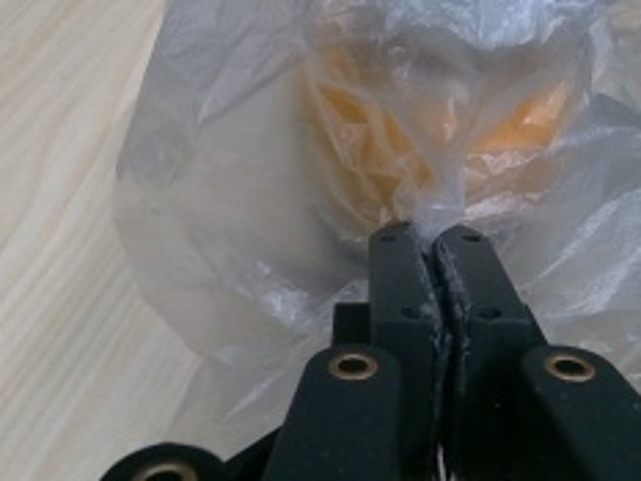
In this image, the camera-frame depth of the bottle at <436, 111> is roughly 11.0 cm.
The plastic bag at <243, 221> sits 16.6 cm from the camera.
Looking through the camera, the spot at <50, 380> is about 22.2 cm away.
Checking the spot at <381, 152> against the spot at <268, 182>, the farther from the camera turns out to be the spot at <268, 182>.
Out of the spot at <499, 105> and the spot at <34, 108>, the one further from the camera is the spot at <34, 108>.
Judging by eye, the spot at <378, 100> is 11.4 cm from the camera.
